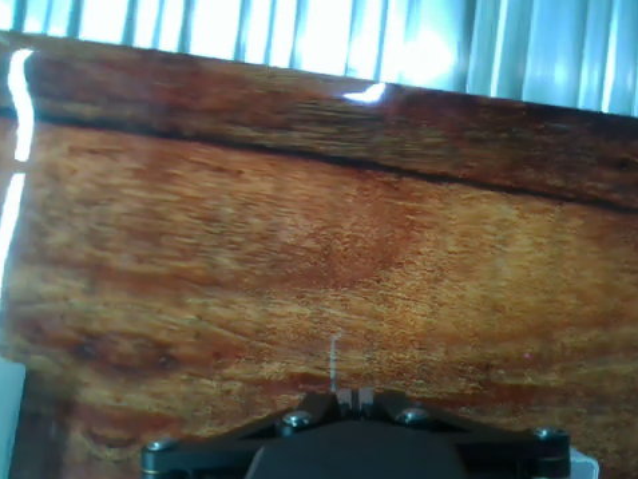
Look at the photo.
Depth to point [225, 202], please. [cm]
43.4 centimeters.
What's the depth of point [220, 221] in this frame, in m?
0.434 meters.
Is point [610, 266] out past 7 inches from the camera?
Yes.
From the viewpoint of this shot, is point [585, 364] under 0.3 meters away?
No.
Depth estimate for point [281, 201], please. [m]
0.431 meters.
